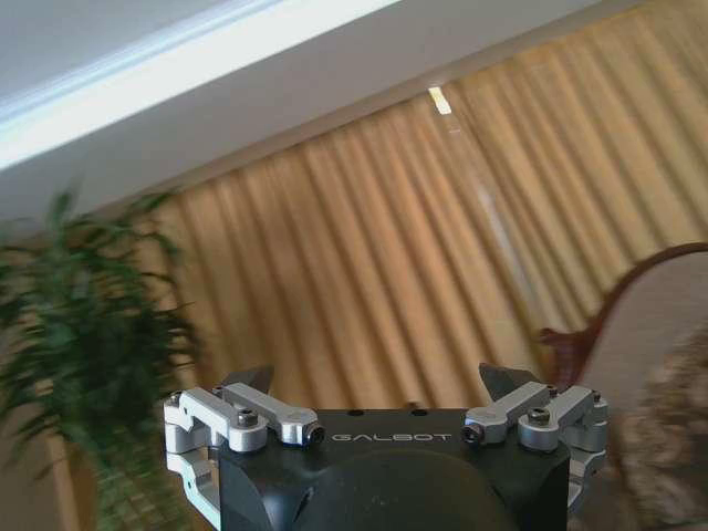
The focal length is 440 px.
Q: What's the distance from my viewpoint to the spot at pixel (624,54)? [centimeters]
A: 232.3
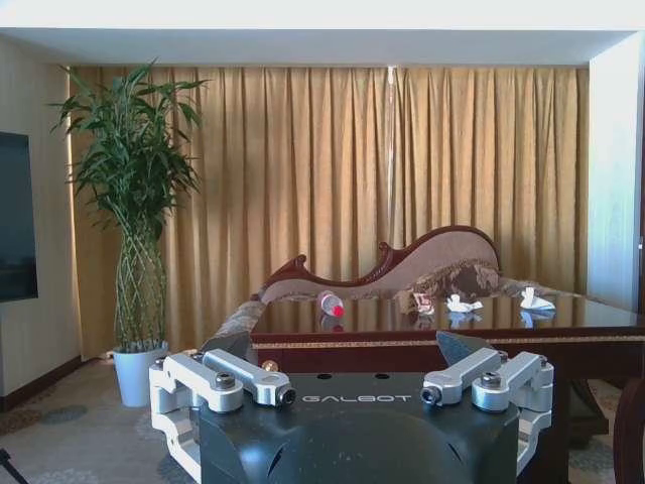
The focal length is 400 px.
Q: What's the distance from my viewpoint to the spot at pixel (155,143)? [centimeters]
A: 248.8
